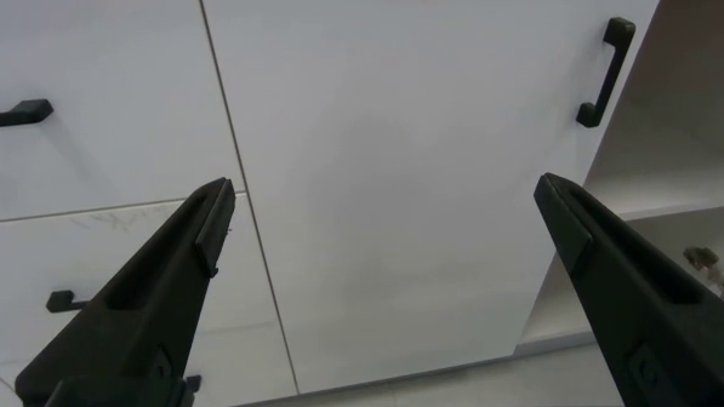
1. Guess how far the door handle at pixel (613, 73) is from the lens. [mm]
370 millimeters.
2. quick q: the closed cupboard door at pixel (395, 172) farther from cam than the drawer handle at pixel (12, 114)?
yes
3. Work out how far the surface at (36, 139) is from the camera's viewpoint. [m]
It's roughly 0.341 meters from the lens.
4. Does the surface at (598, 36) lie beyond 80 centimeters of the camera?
no
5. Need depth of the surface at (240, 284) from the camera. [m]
Roughly 0.475 meters from the viewpoint.
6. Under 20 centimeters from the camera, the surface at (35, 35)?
no
